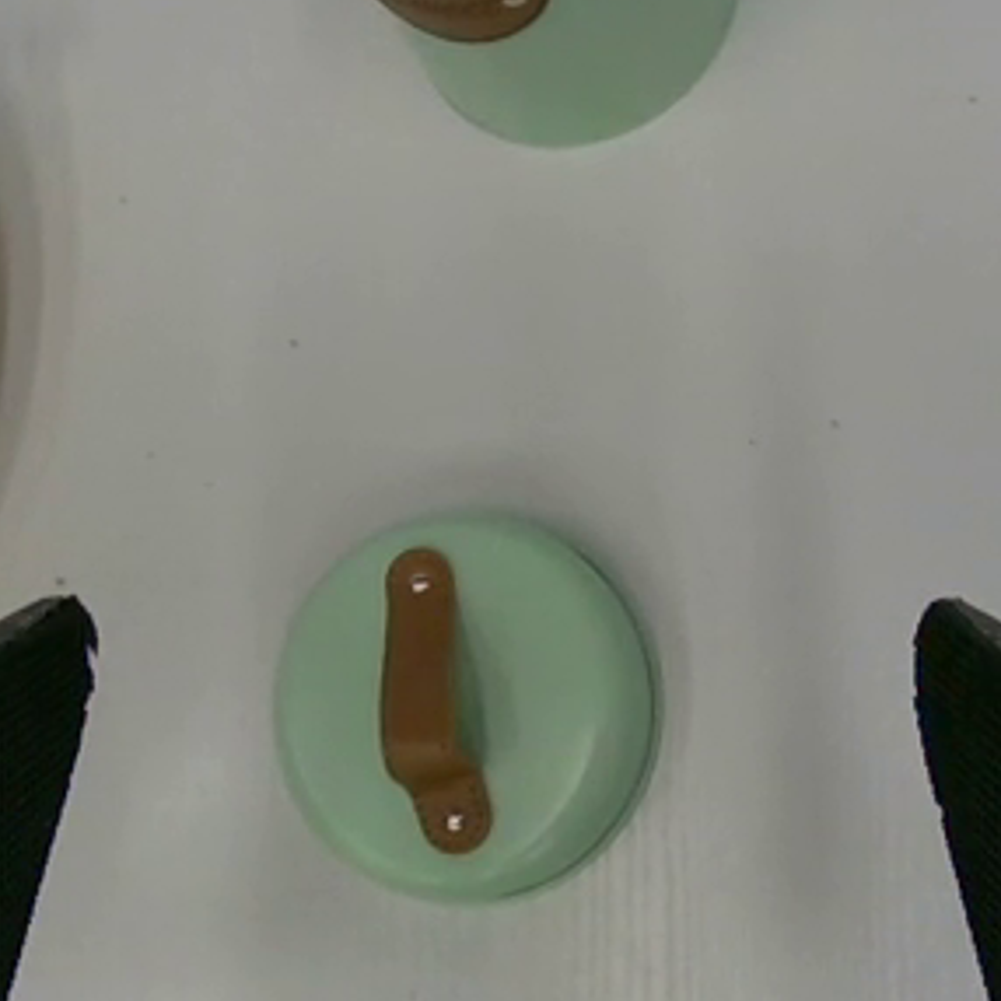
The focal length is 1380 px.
Find the true width of the green lid.
A. 19 cm
B. 11 cm
=> B.
how far the green lid near <551, 684> from the brown handle near <428, 754>
A. 2 cm
B. 4 cm
=> B.
